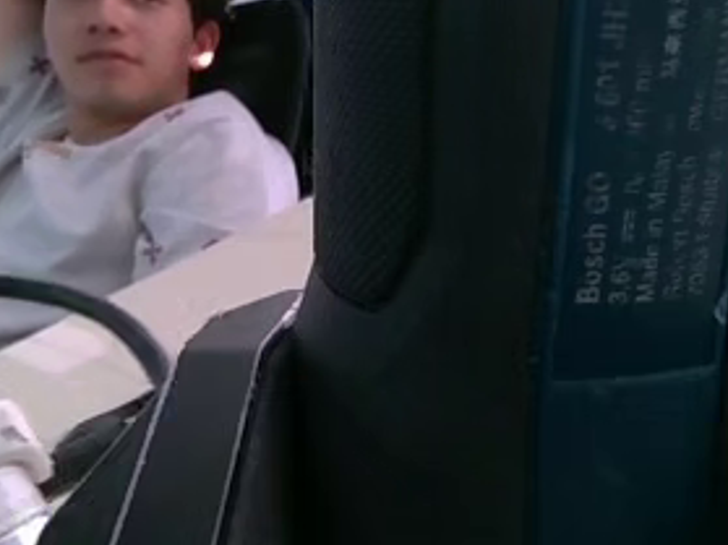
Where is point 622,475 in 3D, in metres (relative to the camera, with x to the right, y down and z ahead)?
(0.018, 0.014, 0.070)

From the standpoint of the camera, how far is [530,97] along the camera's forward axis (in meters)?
0.062

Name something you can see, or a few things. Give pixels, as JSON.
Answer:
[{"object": "seated person", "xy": [116, 113]}]

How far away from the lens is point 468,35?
63 millimetres

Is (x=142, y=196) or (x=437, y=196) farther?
(x=142, y=196)

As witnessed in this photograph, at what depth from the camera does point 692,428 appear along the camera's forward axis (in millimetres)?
70

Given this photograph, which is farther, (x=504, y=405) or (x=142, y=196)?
(x=142, y=196)

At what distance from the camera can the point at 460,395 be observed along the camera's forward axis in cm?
6.9

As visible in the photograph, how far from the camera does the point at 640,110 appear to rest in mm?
62

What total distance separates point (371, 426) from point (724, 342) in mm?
26

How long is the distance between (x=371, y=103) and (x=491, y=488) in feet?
0.091

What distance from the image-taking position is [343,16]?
6.8cm

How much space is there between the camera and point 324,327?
0.254ft

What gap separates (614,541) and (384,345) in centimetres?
2.2

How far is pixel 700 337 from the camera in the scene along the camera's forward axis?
67 mm

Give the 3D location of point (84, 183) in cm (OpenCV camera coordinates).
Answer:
(-28.8, -9.2, 107.7)
